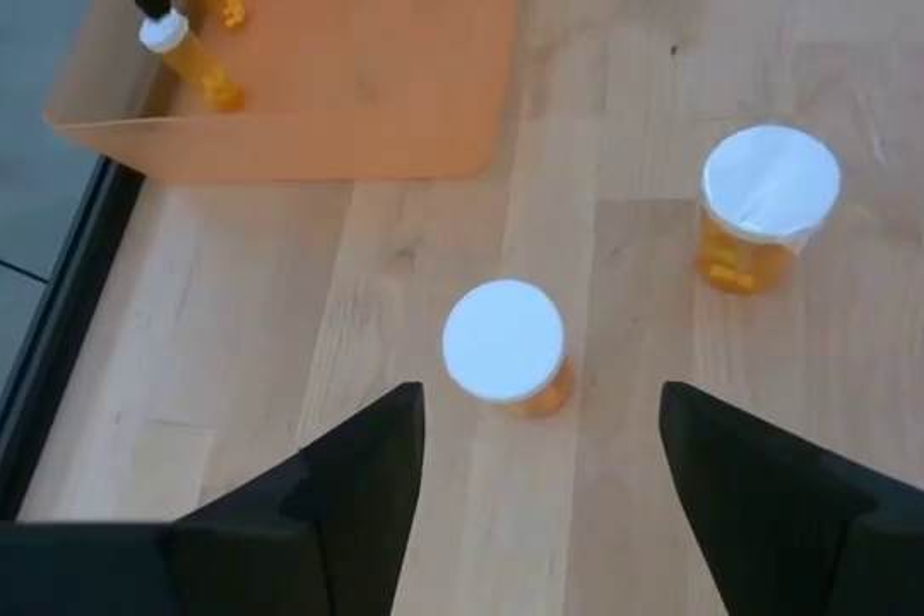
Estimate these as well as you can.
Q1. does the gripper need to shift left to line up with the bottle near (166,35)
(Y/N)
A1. Y

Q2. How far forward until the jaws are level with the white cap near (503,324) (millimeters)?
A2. 89 mm

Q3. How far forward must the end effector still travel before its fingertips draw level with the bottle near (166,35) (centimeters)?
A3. 24 cm

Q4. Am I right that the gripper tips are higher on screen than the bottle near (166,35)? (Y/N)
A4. N

